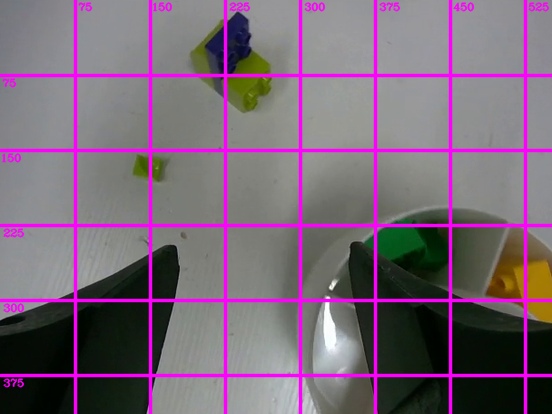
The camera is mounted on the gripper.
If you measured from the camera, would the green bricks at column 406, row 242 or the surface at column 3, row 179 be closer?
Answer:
The green bricks at column 406, row 242
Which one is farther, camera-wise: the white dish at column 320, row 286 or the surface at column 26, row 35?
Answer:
The surface at column 26, row 35
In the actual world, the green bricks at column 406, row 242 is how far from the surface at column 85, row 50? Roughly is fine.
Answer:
27 cm
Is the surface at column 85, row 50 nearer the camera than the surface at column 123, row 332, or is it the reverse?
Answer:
The surface at column 123, row 332
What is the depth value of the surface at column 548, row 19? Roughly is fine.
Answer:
30 cm
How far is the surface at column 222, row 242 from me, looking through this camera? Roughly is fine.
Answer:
27 cm
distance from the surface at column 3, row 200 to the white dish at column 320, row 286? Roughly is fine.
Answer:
24 cm
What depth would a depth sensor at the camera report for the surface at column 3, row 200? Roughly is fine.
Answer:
26 cm
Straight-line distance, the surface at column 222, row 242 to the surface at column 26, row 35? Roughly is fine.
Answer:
22 cm
